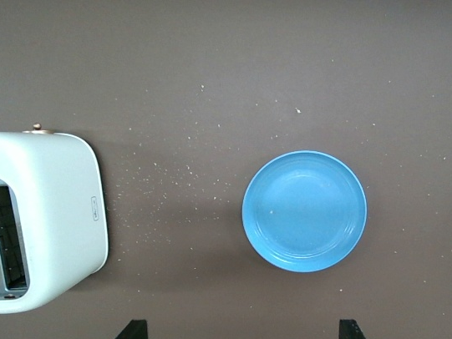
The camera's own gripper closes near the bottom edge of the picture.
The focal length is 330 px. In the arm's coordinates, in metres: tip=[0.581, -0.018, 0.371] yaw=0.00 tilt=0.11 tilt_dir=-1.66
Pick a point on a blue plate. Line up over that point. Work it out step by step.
Blue plate: at (305, 210)
Where the gripper would land: (261, 197)
Gap right in the picture ≈ 0.072 m
Gap up in the picture ≈ -0.025 m
Picture right, in the arm's axes = (cos(yaw), sin(yaw)) = (cos(0.00), sin(0.00)) = (1.000, 0.000)
Picture up, in the arm's axes = (-sin(yaw), cos(yaw)) = (0.000, 1.000)
Move = gap right × picture right + gap up × picture up = 0.072 × (1.000, 0.000) + (-0.025) × (0.000, 1.000) = (0.072, -0.025) m
Target = tip + move = (0.581, -0.018) + (0.072, -0.025) = (0.653, -0.043) m
Length of the move = √(0.072² + (-0.025)²) = 0.076 m
Already lined up (within 0.02 m)? 0.076 ≥ 0.02, so no
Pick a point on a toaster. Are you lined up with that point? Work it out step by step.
Toaster: at (53, 217)
Where the gripper would land: (261, 197)
Gap right in the picture ≈ -0.254 m
Gap up in the picture ≈ 0.003 m
Picture right, in the arm's axes = (cos(yaw), sin(yaw)) = (cos(0.00), sin(0.00)) = (1.000, 0.000)
Picture up, in the arm's axes = (-sin(yaw), cos(yaw)) = (0.000, 1.000)
Move = gap right × picture right + gap up × picture up = -0.254 × (1.000, 0.000) + 0.003 × (0.000, 1.000) = (-0.254, 0.003) m
Target = tip + move = (0.581, -0.018) + (-0.254, 0.003) = (0.327, -0.015) m
Length of the move = √((-0.254)² + 0.003²) = 0.254 m
Lined up (within 0.02 m)? 0.254 ≥ 0.02, so no
